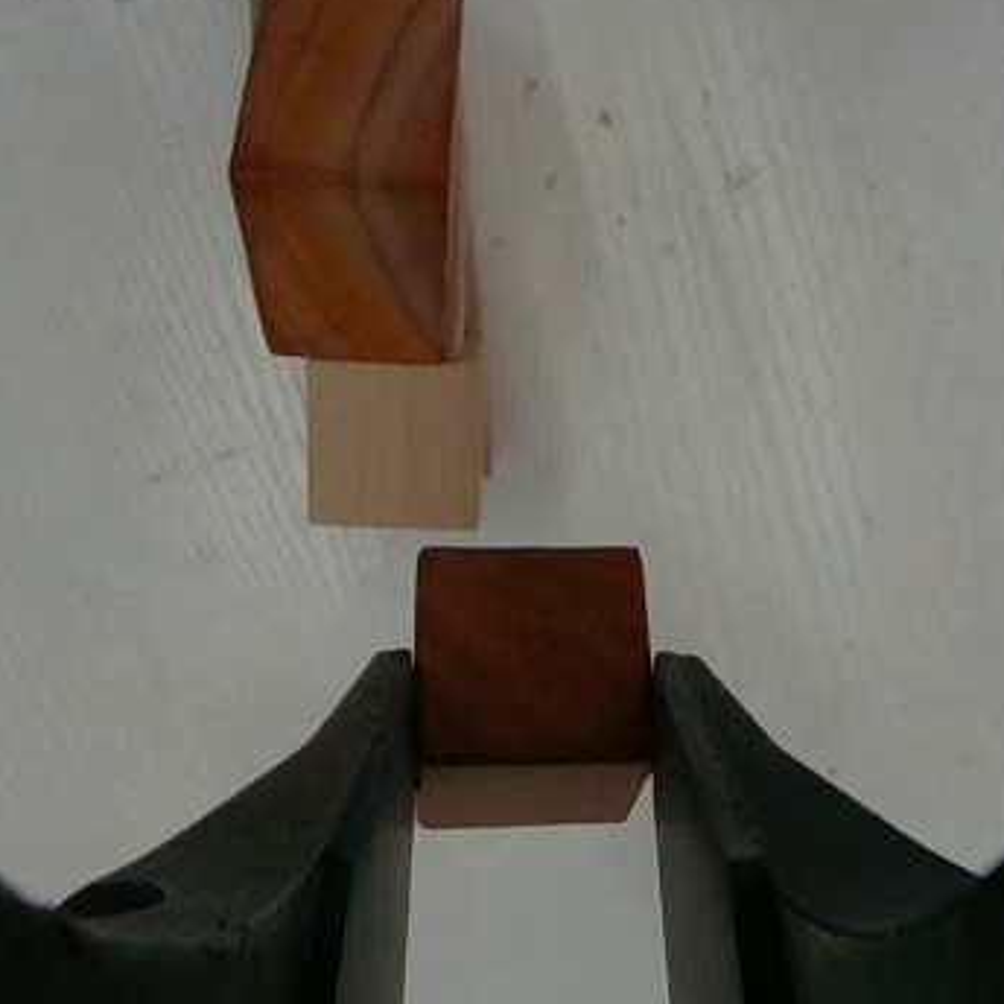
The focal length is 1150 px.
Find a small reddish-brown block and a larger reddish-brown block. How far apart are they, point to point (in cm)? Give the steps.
Small reddish-brown block: at (529, 631), depth ≈ 14.9 cm
Larger reddish-brown block: at (342, 164), depth ≈ 15.2 cm
Gap in the image plane ≈ 6.6 cm
Depth gap = 15.2 - 14.9 = 0.3 cm
Straight-line distance = √(gap in the image plane² + depth gap²) = √(6.6² + 0.3²) = 6.6 cm
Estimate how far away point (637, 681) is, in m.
0.147
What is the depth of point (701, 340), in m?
0.233
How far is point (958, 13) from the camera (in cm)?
21.6
